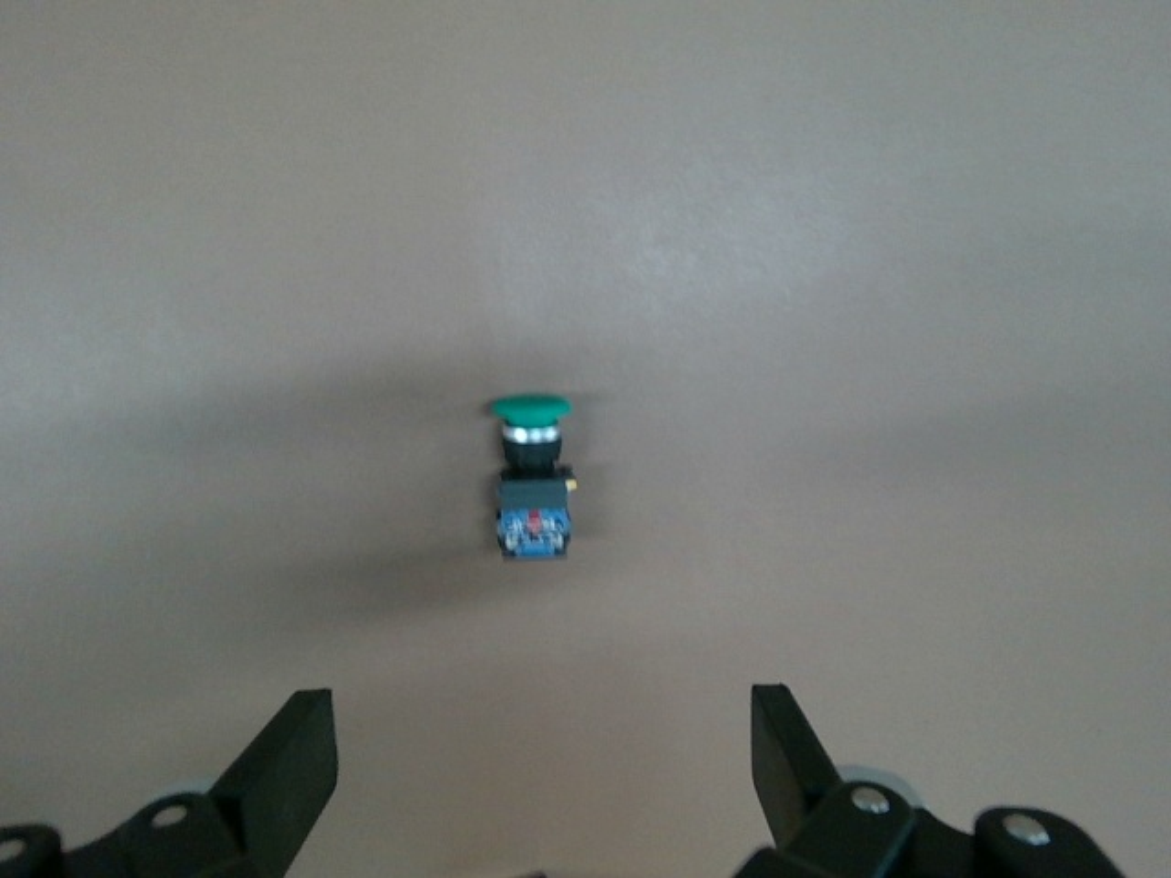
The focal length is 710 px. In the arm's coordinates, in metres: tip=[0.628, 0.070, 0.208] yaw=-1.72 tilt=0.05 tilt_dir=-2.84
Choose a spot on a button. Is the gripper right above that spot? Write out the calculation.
Button: at (533, 480)
Where the gripper would land: (556, 502)
Error right in the picture ≈ -0.011 m
Error up in the picture ≈ 0.011 m
Picture right, in the arm's axes = (cos(yaw), sin(yaw)) = (cos(-1.72), sin(-1.72)) = (-0.149, -0.989)
Picture up, in the arm's axes = (-sin(yaw), cos(yaw)) = (0.989, -0.149)
Move = error right × picture right + error up × picture up = -0.011 × (-0.149, -0.989) + 0.011 × (0.989, -0.149) = (0.013, 0.009) m
Goal = tip + move = (0.628, 0.070) + (0.013, 0.009) = (0.641, 0.079) m
Length of the move = √(0.013² + 0.009²) = 0.016 m
Lined up (within 0.02 m)? 0.016 < 0.02, so yes
